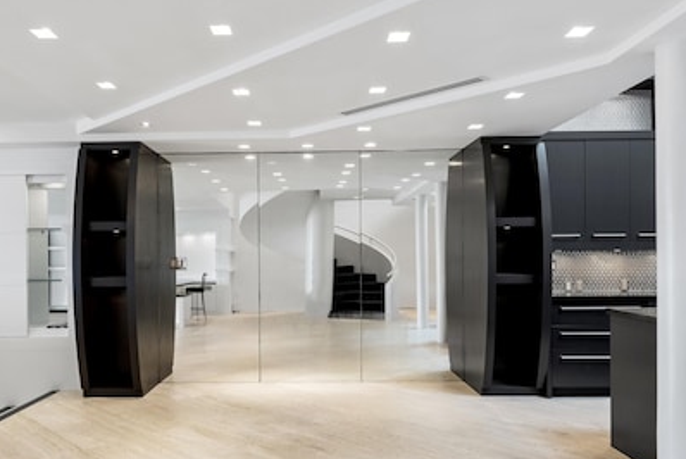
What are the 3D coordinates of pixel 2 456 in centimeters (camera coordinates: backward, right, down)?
(-361, -246, 163)

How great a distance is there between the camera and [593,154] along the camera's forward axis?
604 cm

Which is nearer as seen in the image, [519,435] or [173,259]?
[519,435]

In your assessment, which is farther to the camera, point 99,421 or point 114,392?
point 114,392

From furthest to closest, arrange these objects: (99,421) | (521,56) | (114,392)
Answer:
(114,392) > (99,421) > (521,56)

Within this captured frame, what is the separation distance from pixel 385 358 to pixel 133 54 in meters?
4.43

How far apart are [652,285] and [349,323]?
3.42 m

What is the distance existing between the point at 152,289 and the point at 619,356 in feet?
14.5

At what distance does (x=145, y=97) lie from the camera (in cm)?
455

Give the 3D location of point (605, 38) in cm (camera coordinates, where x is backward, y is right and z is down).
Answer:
(-352, 158, -114)

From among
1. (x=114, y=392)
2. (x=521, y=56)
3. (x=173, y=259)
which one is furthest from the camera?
(x=173, y=259)

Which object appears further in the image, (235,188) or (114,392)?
(235,188)

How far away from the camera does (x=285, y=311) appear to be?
6469 millimetres

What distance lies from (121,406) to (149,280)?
133 centimetres

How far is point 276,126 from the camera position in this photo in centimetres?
543

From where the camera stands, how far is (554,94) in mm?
4377

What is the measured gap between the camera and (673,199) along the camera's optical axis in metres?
3.34

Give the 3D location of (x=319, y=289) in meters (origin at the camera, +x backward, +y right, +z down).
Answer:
(-6.55, -0.30, 0.74)

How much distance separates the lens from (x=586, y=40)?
11.6 ft

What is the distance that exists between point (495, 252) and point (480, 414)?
5.43 feet

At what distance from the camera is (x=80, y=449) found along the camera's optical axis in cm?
381

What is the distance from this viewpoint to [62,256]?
6.19 meters

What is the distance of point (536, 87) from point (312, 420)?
323 centimetres
